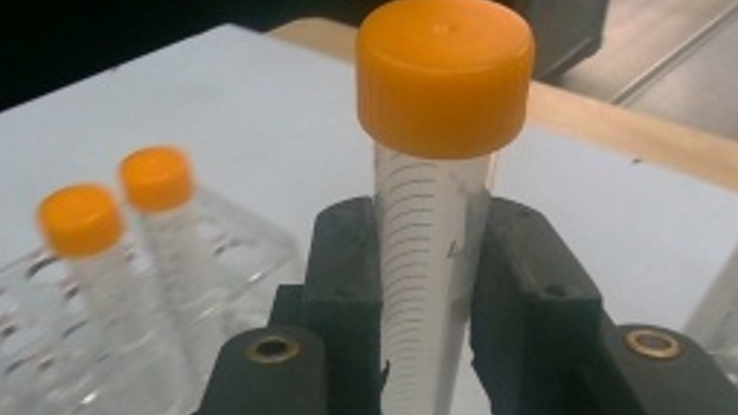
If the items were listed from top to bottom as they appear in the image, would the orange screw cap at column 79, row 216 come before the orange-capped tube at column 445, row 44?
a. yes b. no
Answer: b.
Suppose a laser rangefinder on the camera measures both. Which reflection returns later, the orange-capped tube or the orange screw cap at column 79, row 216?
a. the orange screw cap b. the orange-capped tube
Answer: a.
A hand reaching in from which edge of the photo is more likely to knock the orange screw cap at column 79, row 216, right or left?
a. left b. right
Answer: a.
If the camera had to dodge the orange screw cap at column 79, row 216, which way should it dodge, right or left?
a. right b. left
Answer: a.
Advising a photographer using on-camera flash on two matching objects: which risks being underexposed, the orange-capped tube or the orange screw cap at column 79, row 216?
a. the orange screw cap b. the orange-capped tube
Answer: a.
